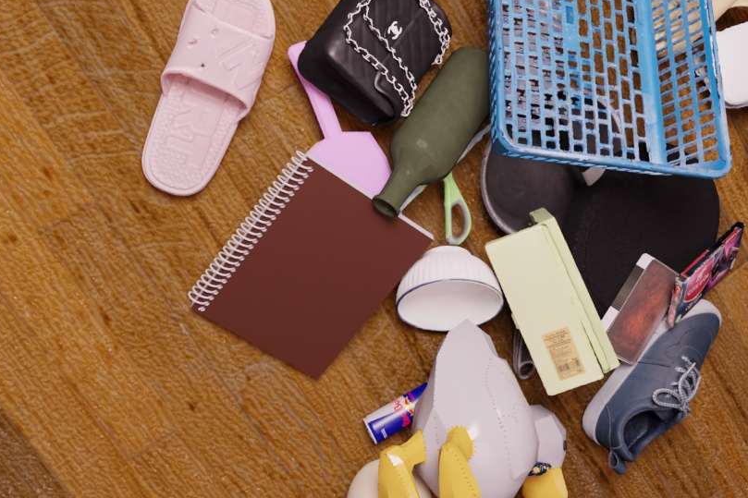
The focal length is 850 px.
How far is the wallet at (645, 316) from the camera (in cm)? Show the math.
Edges: (672, 269), (617, 358)
Real size ≈ 12.4 cm
Apparent size = √((672 − 617)² + (358 − 269)²) = 105 px
Depth = focal length × real size ÷ apparent size = 850 × 12.4 ÷ 105 = 100.4 cm
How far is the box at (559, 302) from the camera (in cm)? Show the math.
Edges: (531, 213), (603, 377)
Real size ≈ 19.8 cm
Apparent size = √((603 − 531)² + (377 − 213)²) = 179 px
Depth = focal length × real size ÷ apparent size = 850 × 19.8 ÷ 179 = 94.0 cm
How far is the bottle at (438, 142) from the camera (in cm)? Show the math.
Edges: (487, 57), (380, 213)
Real size ≈ 19.9 cm
Apparent size = √((487 − 380)² + (213 − 57)²) = 189 px
Depth = focal length × real size ÷ apparent size = 850 × 19.9 ÷ 189 = 89.5 cm
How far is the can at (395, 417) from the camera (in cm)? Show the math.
Edges: (363, 421), (427, 384)
Real size ≈ 8.4 cm
Apparent size = √((427 − 363)² + (421 − 384)²) = 74 px
Depth = focal length × real size ÷ apparent size = 850 × 8.4 ÷ 74 = 96.5 cm
